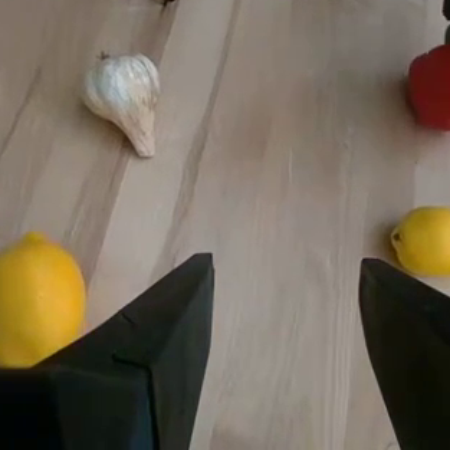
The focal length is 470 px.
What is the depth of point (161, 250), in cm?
29.8
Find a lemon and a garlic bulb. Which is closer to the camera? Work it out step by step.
Lemon: at (35, 283), depth ≈ 22.1 cm
Garlic bulb: at (121, 81), depth ≈ 27.8 cm
Comparison: 22.1 < 27.8
Closer to the camera: lemon
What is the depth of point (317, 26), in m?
0.412
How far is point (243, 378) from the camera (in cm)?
29.4
